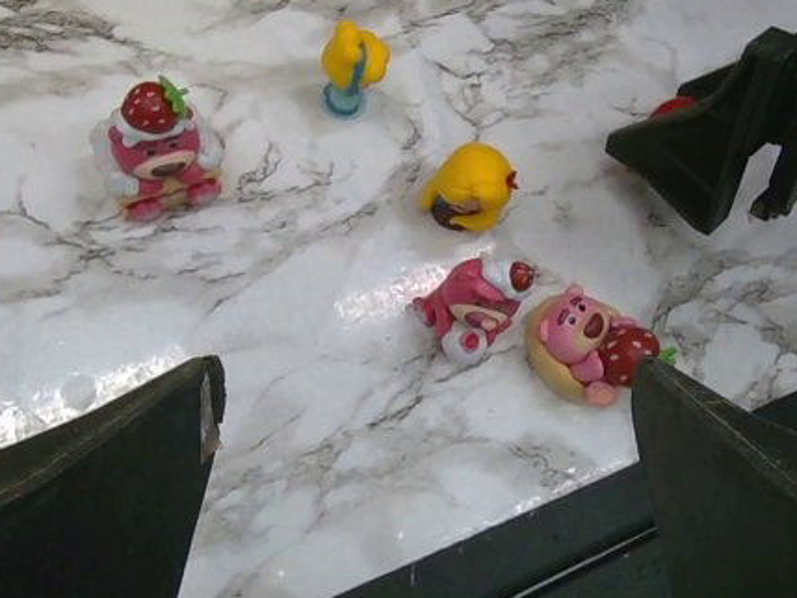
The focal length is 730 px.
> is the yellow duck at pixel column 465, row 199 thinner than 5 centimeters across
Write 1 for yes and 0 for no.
1
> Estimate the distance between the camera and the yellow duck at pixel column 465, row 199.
I'd estimate 34.6 centimeters.
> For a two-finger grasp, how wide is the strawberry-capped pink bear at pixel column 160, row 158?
It measures about 4.8 centimeters.
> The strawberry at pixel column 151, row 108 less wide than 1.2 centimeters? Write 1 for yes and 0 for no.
0
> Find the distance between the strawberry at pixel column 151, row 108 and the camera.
I'd estimate 28.7 centimeters.
